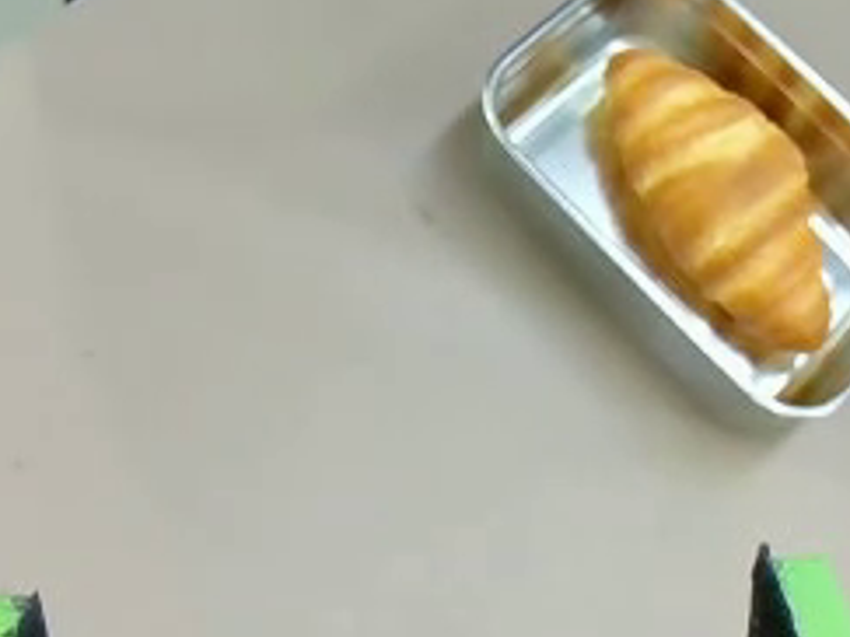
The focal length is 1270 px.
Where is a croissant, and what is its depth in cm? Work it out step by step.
Location: (711, 183)
Edges: (605, 86), (828, 308)
Span in pixels = sqrt((828 - 605)**2 + (308 - 86)**2) = 315 px
Actual span ~ 13.1 cm
Depth = focal length * actual span / span in pixels = 1270 * 13.1 / 315 = 52.8 cm
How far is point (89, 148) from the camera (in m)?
0.507
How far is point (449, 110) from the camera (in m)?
0.536
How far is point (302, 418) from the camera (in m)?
0.477
